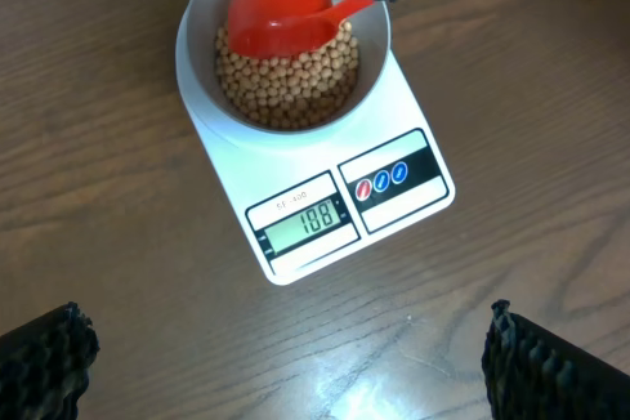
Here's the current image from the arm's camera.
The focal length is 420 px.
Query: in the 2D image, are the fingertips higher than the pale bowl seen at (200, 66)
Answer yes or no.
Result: No
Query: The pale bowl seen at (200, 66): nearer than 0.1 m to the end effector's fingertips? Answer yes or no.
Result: No
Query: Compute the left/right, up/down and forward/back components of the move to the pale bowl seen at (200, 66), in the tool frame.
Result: Left: 0.056 m, up: 0.028 m, forward: 0.187 m
